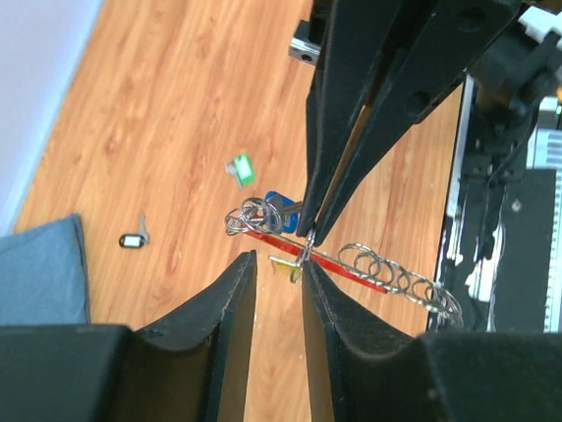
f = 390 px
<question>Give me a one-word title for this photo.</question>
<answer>Gripping</answer>
<question>Roughly how far is the surface at (103, 71) from the point near (136, 238) in the actual scene?</question>
<answer>roughly 36.0 cm</answer>
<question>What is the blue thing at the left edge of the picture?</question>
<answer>A piece of blue cloth</answer>
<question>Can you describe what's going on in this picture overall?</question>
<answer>A dark gripper is reaching over a light wooden surface and meeting a red strip with coiled wire on it. A few small items and a folded-looking blue cloth lie on the wood to the left. More dark equipment is visible on the right side.</answer>
<question>From where this photo was taken, how far away is the point near (136, 238)?</question>
<answer>It's 59.8 cm away.</answer>
<question>Quick one: depth of the surface at (12, 141)?</question>
<answer>It's 68.4 cm away.</answer>
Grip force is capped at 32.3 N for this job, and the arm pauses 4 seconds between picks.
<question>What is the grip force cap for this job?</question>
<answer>The grip force is capped at 32.3 N.</answer>
